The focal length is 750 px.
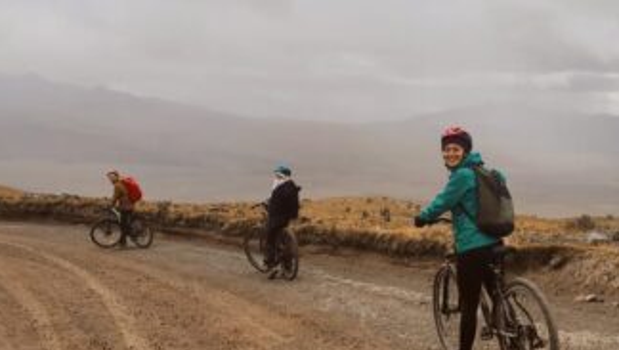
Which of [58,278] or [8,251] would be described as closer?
[58,278]

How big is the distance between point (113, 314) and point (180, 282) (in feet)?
11.2

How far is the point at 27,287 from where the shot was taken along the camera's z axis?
15.4m

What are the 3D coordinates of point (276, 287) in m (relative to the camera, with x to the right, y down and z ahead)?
(-0.66, 2.30, 15.36)

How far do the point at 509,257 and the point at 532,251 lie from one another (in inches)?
23.8

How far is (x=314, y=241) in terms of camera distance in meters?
21.4

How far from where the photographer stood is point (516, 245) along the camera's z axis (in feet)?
52.4

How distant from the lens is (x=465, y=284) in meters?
8.42

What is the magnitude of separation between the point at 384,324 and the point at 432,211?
3.63 meters

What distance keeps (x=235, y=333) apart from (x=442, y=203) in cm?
440

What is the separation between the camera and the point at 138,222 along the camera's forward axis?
23164 mm

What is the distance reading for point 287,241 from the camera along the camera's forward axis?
16616 millimetres

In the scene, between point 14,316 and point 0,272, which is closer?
point 14,316

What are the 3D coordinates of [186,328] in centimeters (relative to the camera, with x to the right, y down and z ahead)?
(-185, 233, 1157)

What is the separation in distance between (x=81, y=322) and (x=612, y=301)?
8.77 m

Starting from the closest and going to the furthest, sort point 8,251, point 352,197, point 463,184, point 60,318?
point 463,184 < point 60,318 < point 8,251 < point 352,197

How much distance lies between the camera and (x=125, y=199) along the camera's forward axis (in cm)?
2284

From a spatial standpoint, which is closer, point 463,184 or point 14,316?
point 463,184

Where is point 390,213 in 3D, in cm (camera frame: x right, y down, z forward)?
(349, 165, 3196)

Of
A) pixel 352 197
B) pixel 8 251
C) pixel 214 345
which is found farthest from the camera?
pixel 352 197

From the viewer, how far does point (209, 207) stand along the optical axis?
32821 millimetres

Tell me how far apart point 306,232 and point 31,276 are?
25.0 ft

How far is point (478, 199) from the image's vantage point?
810cm
